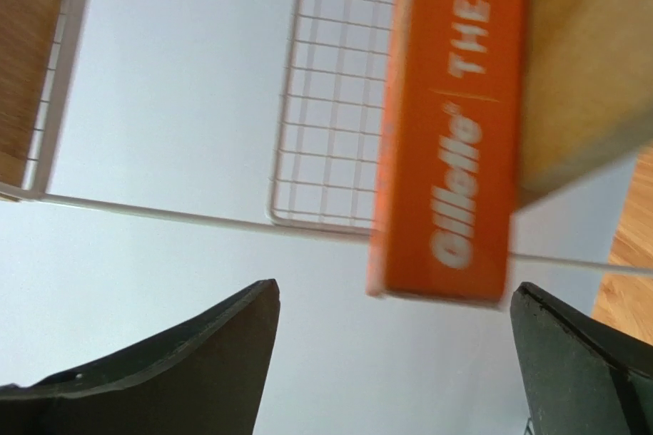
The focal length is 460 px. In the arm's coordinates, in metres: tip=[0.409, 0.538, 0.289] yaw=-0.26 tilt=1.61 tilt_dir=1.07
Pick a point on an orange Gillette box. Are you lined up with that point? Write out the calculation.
Orange Gillette box: at (447, 143)
Going straight down, the gripper lands: right of the image
Offset right in the image ~ 0.064 m (measured parallel to the ground, though from here the point appears left of the landing spot)
Offset up in the image ~ -0.024 m
Image right, in the arm's axes = (cos(yaw), sin(yaw)) = (cos(-0.26), sin(-0.26)) = (0.966, -0.257)
Image up, in the arm's axes = (-sin(yaw), cos(yaw)) = (0.257, 0.966)
Move = offset right * image right + offset up * image up = 0.064 * (0.966, -0.257) + (-0.024) * (0.257, 0.966) = (0.056, -0.040) m
Target = tip + move = (0.409, 0.538) + (0.056, -0.040) = (0.465, 0.498) m
Distance to move = sqrt(0.056**2 + (-0.040)**2) = 0.069 m
Lined up (within 0.02 m)? 0.069 >= 0.02, so no
